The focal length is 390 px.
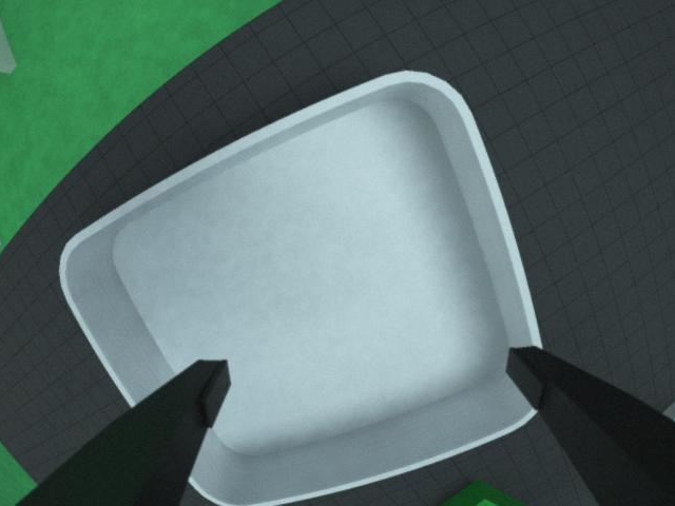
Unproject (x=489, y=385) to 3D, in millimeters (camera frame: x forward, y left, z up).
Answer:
(256, -110, -95)

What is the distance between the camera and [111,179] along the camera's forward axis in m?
0.238

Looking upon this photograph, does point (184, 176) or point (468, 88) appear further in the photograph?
point (468, 88)

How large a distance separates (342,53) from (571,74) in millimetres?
154

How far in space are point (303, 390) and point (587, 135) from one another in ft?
0.886

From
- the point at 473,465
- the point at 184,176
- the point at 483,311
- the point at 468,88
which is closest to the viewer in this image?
the point at 184,176

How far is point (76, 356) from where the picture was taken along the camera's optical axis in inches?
10.84

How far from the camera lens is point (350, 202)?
235 mm

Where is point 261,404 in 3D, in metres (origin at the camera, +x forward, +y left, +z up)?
(0.274, 0.057, -0.113)

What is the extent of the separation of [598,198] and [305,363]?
9.38 inches

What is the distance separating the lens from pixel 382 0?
20.5 centimetres

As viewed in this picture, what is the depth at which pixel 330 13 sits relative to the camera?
0.684 ft

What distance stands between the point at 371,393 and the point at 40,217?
29.0cm

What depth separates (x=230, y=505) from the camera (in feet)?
0.769

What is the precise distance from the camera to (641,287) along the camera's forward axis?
0.247m

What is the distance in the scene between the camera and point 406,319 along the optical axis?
253mm

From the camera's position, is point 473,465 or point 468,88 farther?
point 473,465
